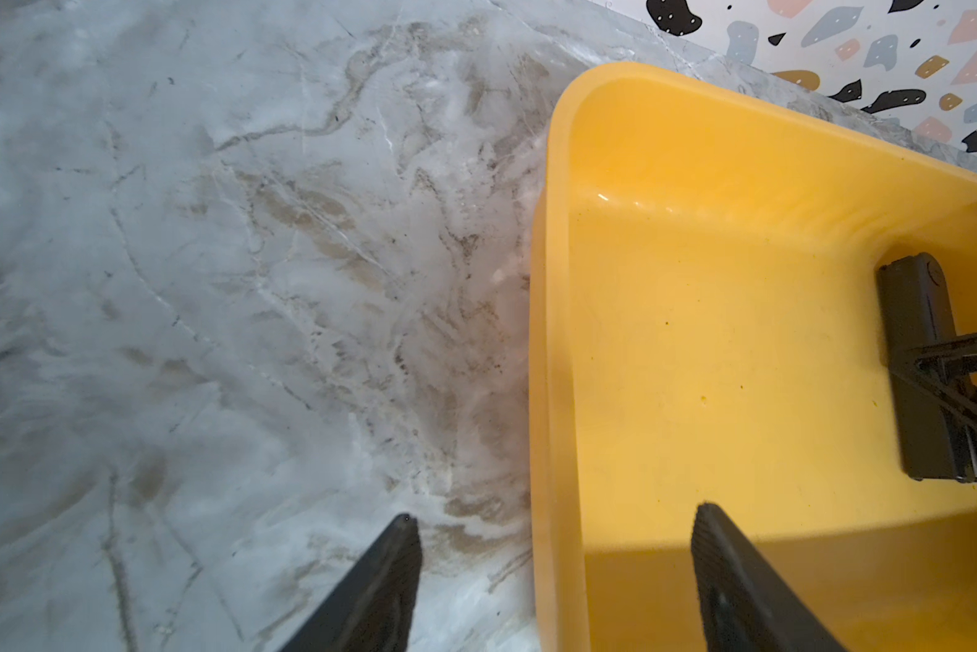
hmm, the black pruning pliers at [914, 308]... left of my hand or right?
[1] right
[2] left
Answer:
[1]
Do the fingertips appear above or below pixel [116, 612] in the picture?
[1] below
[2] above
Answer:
[2]
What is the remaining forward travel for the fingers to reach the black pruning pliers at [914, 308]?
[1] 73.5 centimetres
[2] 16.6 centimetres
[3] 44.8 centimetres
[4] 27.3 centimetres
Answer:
[2]
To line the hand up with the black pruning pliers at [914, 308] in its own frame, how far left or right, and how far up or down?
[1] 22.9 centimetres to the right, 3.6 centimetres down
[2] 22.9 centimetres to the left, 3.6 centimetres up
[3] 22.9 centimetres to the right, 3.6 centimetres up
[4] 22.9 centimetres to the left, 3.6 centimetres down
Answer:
[1]
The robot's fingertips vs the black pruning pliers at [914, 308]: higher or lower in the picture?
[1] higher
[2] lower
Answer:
[2]
